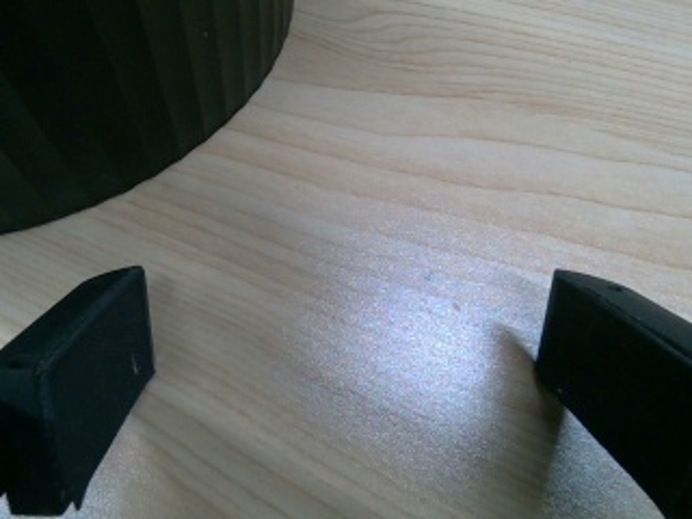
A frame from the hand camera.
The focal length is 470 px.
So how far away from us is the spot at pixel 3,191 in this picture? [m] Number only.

0.096

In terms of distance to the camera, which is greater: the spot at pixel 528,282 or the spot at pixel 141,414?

spot at pixel 528,282

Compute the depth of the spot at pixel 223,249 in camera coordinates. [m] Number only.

0.111

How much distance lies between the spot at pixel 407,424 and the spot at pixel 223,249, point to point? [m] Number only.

0.057

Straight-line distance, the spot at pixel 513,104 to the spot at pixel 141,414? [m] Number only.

0.128

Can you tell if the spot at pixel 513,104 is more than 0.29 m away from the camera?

no

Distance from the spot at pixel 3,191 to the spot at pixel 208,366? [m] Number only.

0.059

